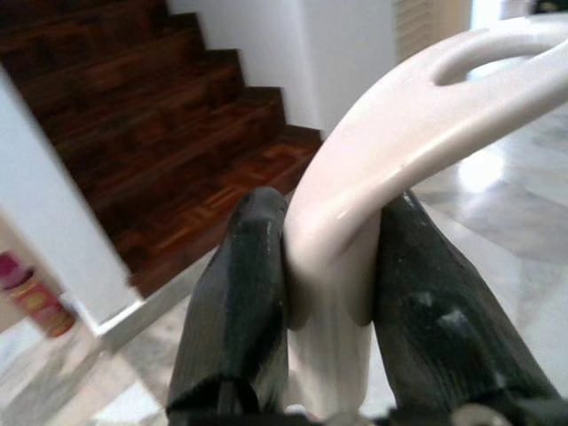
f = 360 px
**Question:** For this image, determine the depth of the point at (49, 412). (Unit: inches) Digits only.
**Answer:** 36

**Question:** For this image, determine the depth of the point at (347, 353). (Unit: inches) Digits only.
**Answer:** 3

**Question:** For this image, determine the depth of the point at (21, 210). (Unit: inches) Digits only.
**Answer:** 32

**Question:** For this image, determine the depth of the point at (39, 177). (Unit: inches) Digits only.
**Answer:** 32

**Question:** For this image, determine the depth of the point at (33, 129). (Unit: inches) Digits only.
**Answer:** 32

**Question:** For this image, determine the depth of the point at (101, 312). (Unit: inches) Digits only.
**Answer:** 38

